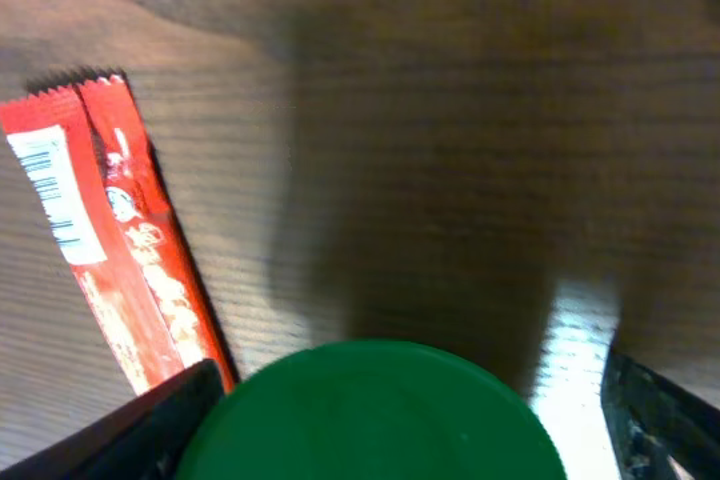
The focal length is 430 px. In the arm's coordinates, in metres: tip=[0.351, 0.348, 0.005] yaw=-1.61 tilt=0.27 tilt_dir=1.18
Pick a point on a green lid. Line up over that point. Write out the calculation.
Green lid: at (362, 411)
Where the gripper would land: (405, 397)
Error right in the image ≈ -0.004 m
Error up in the image ≈ 0.009 m (measured in the arm's xy plane; from this camera angle, the point appears below the landing spot)
Image right, in the arm's axes = (cos(yaw), sin(yaw)) = (cos(-1.61), sin(-1.61)) = (-0.039, -0.999)
Image up, in the arm's axes = (-sin(yaw), cos(yaw)) = (0.999, -0.039)
Move = error right × image right + error up × image up = -0.004 × (-0.039, -0.999) + 0.009 × (0.999, -0.039) = (0.009, 0.004) m
Goal = tip + move = (0.351, 0.348) + (0.009, 0.004) = (0.360, 0.352) m
Distance to move = √(0.009² + 0.004²) = 0.010 m
Lined up to begin with (within 0.02 m)? 0.010 < 0.02, so yes
